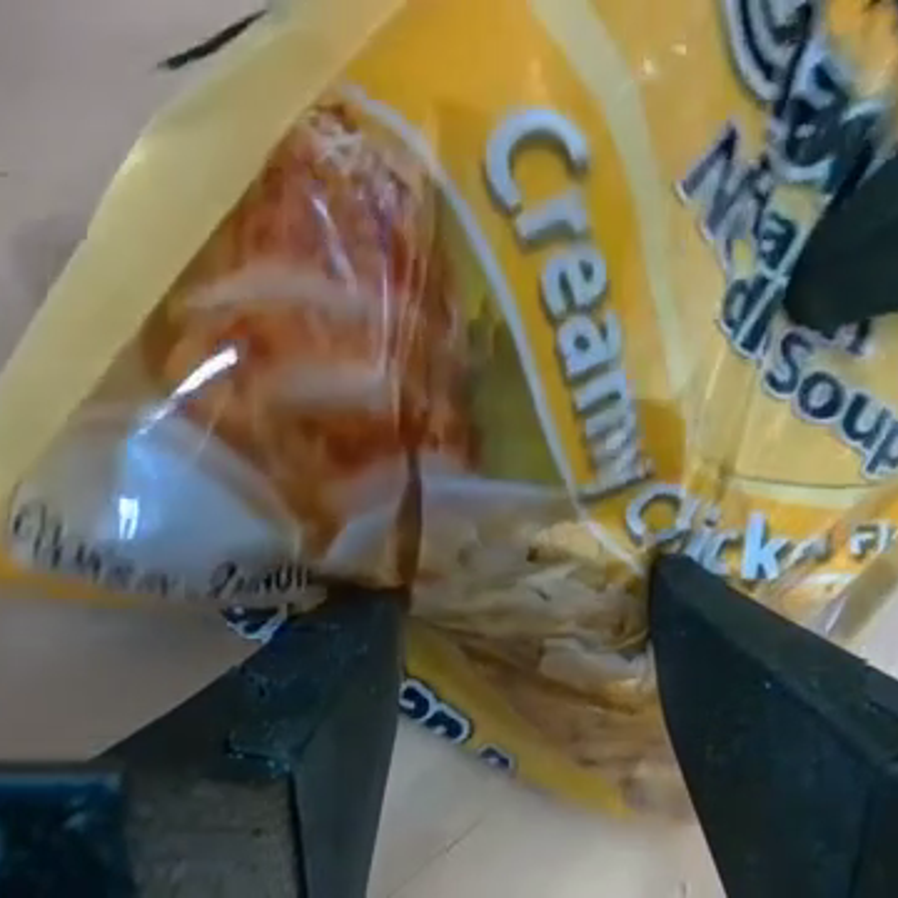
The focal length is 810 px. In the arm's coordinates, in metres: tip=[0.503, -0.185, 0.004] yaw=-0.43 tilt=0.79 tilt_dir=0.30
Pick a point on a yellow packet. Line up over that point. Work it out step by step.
Yellow packet: at (472, 475)
Spot straight below the gripper: (527, 598)
Offset right in the picture: about -0.015 m
Offset up in the picture: about 0.015 m
Picture right, in the arm's axes = (cos(yaw), sin(yaw)) = (cos(-0.43), sin(-0.43)) = (0.909, -0.417)
Picture up, in the arm's axes = (-sin(yaw), cos(yaw)) = (0.417, 0.909)
Move = offset right * picture right + offset up * picture up = -0.015 * (0.909, -0.417) + 0.015 * (0.417, 0.909) = (-0.007, 0.020) m
Target = tip + move = (0.503, -0.185) + (-0.007, 0.020) = (0.496, -0.165) m
Length of the move = sqrt((-0.007)^2 + 0.020^2) = 0.021 m
Lined up to begin with (within 0.02 m)? 0.021 >= 0.02, so no
